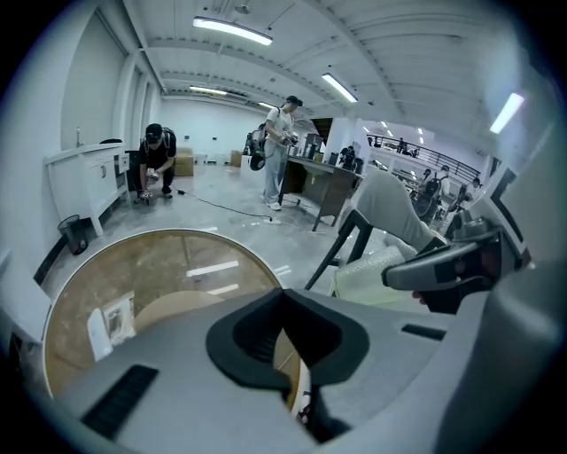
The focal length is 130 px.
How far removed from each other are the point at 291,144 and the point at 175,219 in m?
1.685

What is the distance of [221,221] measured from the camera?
1367 millimetres

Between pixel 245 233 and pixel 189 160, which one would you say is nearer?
pixel 245 233

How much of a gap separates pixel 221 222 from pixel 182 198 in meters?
0.925

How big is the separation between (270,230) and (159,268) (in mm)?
1073

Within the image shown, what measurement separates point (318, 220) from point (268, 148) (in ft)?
3.887

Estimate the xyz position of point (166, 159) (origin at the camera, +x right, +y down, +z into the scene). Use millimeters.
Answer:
(-1409, -803, 1251)

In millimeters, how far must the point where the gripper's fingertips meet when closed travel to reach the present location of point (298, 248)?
1130

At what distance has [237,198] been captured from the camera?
2.045 m

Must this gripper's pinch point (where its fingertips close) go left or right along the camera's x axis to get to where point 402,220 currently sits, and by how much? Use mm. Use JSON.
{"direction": "right", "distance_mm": 596}

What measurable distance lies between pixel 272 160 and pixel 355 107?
401.9 centimetres

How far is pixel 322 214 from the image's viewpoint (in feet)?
4.805

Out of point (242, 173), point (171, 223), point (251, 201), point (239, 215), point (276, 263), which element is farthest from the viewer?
point (242, 173)

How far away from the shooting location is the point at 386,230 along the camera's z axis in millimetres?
581

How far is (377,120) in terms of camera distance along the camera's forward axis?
297.4 cm

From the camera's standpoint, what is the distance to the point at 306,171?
2.004 meters

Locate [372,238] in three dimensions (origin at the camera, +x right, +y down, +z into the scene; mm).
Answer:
(1323, 197, 1722)

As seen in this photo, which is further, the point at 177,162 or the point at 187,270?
the point at 177,162

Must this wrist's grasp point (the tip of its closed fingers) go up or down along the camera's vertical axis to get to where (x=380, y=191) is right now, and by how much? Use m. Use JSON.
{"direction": "up", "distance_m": 0.209}

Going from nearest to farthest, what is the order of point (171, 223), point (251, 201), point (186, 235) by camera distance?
point (186, 235) < point (171, 223) < point (251, 201)

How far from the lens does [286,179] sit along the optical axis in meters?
1.873

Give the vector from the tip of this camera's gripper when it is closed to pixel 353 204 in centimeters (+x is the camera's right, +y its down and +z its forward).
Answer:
(24.5, -12.4, 32.2)

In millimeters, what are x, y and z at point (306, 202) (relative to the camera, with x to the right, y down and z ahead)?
(375, -318, 1911)

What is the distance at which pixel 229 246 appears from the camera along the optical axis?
1.374 ft

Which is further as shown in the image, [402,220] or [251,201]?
[251,201]

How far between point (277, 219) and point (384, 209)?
123.1 centimetres

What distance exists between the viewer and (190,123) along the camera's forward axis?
12.349 feet
